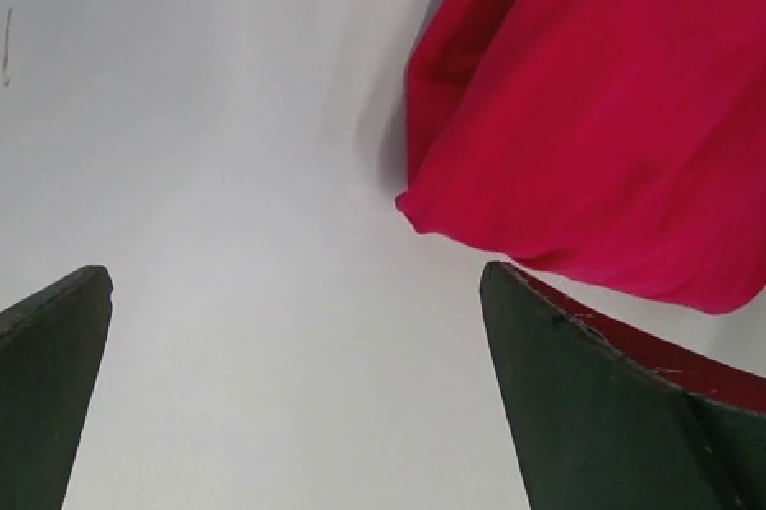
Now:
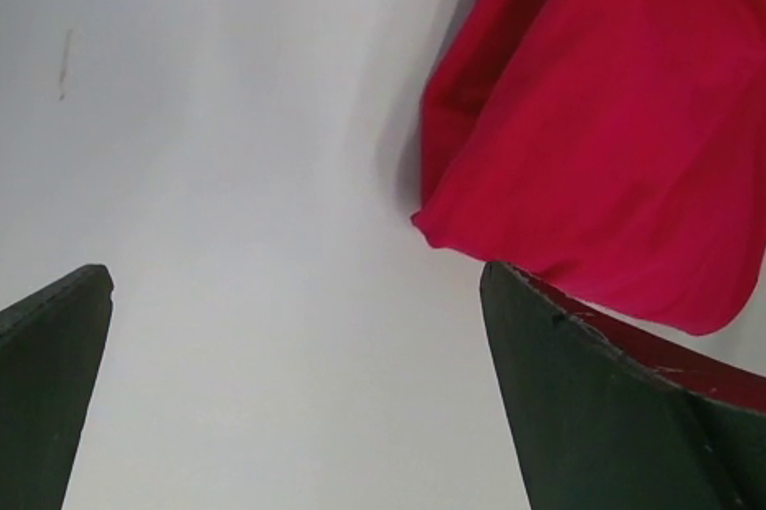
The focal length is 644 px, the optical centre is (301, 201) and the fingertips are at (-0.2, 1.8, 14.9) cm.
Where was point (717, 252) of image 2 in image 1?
[737, 229]
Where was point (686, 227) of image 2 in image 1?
[701, 205]
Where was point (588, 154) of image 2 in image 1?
[588, 131]
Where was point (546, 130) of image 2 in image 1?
[539, 107]
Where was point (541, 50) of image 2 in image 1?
[533, 17]
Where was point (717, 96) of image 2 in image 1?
[741, 57]
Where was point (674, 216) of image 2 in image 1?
[688, 193]
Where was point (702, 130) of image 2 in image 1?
[722, 97]
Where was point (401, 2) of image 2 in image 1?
out of view
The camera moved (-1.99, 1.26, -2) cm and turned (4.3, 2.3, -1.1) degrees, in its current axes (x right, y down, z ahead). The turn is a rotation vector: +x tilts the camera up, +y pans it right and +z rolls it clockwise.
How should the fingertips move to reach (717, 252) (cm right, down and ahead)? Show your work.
In image 1: (737, 229)
Lens distortion: small
Corrected for the turn = (737, 229) rotated by (-4.3, -2.3, 1.1) degrees = (702, 284)
Parallax in y = 284 - 252 = 32 px
Pixels from centre = 284 - 201 = 83 px
Depth = (focal length · move down - pixels from centre · move ahead) / parallax = (644 · 1.26 - 83 · (-2)) / 32 = (811.44 - (-166)) / 32 = 977.44 / 32 = 30.5 cm
Right of the camera ≈ 19.9 cm
Down from the camera ≈ 2.5 cm
Offset = (right, down, depth) - fingertips = (19.9, 2.5, 30.5) - (-0.2, 1.8, 14.9) = (20.1, 0.7, 15.6) cm
If I closed now, would that point be between the fingertips? no
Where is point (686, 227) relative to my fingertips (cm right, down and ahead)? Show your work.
In image 1: (701, 205)
Lens distortion: small
Corrected for the turn = (701, 205) rotated by (-4.3, -2.3, 1.1) degrees = (667, 260)
Parallax in y = 260 - 227 = 33 px
Pixels from centre = 260 - 201 = 59 px
Depth = (focal length · move down - pixels from centre · move ahead) / parallax = (644 · 1.26 - 59 · (-2)) / 33 = (811.44 - (-118)) / 33 = 929.44 / 33 = 28.2 cm
Right of the camera ≈ 17.0 cm
Down from the camera ≈ 1.2 cm
Offset = (right, down, depth) - fingertips = (17.0, 1.2, 28.2) - (-0.2, 1.8, 14.9) = (17.2, -0.6, 13.3) cm
If I closed now, would that point be between the fingertips? no
